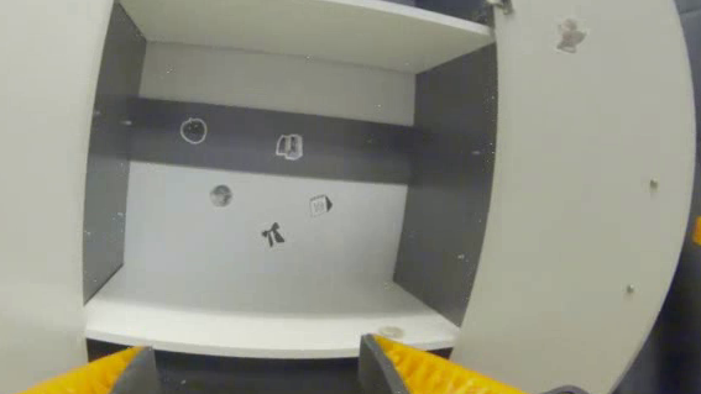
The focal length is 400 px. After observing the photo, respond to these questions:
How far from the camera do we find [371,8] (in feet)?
1.439

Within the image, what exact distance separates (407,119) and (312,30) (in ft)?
0.973

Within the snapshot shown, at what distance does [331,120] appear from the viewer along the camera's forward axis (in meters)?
0.702

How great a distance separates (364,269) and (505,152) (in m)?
0.403

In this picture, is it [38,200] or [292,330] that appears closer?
[38,200]

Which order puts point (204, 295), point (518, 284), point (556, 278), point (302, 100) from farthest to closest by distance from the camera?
point (302, 100) → point (204, 295) → point (518, 284) → point (556, 278)

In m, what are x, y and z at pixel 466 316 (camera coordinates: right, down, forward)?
(0.169, 0.189, 0.516)

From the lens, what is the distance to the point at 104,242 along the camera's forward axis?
0.495 m

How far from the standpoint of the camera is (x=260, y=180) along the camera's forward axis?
678 millimetres

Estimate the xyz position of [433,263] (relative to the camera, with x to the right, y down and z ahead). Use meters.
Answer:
(0.142, 0.127, 0.646)

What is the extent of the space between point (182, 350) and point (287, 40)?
1.736 feet

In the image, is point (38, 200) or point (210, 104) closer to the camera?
point (38, 200)

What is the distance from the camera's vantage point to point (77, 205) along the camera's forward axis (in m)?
0.334

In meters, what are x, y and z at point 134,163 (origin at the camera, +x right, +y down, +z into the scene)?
(-0.368, -0.060, 0.601)

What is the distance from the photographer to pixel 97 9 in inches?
11.40

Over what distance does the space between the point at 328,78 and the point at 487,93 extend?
300 mm

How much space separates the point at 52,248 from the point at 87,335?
0.537 feet

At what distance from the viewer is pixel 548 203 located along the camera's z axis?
40.5cm

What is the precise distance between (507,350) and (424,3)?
26.23 inches

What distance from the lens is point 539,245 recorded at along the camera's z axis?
1.348 feet

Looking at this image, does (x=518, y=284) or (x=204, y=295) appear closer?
(x=518, y=284)

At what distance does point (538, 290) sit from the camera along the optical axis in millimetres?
401

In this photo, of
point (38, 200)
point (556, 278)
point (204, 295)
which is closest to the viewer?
point (38, 200)
